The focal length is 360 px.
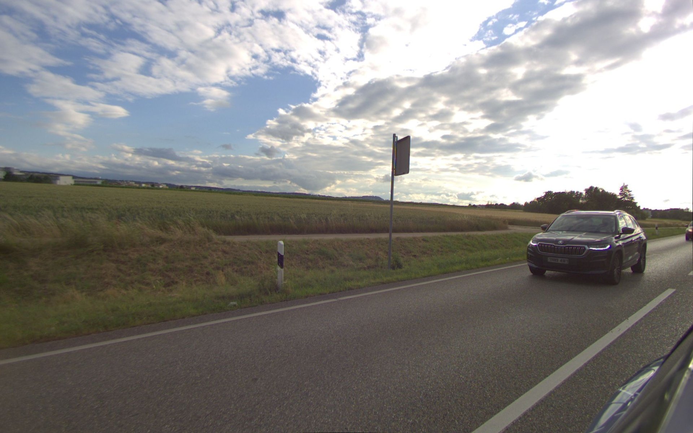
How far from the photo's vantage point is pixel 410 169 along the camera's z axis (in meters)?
9.73

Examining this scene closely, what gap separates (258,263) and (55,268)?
173 inches

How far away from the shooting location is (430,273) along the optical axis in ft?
29.4

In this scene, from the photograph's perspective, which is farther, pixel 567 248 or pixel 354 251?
pixel 354 251

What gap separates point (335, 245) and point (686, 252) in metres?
15.2

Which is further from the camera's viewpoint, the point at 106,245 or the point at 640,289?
the point at 106,245

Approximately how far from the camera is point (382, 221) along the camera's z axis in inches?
799

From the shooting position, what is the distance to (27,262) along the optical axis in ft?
23.9

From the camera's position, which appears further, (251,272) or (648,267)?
(648,267)

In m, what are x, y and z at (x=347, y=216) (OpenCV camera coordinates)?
(0.34, 0.22, 20.64)

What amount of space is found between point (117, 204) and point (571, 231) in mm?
16861

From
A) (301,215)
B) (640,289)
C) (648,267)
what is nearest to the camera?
(640,289)

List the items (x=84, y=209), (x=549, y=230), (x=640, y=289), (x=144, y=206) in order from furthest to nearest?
1. (x=144, y=206)
2. (x=84, y=209)
3. (x=549, y=230)
4. (x=640, y=289)

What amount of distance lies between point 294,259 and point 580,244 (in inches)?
286

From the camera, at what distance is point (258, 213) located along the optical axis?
17267mm

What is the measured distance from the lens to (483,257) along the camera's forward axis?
12.8 metres

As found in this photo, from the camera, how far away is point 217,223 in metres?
14.1

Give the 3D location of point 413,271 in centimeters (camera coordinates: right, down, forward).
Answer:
(181, 145, 910)

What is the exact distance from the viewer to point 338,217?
19.1m

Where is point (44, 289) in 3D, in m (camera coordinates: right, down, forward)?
(-5.64, 1.41, 6.79)

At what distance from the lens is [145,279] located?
310 inches

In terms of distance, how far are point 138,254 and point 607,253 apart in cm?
1068

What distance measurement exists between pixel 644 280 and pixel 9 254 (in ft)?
45.7
